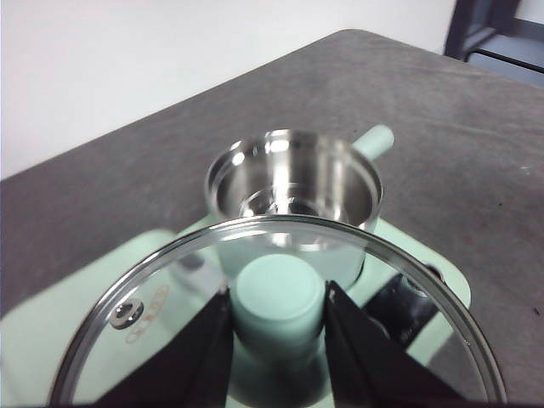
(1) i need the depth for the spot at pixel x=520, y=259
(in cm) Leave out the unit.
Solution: 45.9
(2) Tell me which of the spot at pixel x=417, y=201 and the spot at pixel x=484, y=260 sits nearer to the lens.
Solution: spot at pixel x=484, y=260
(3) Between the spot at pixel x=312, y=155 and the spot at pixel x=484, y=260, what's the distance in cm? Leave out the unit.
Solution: 24.5
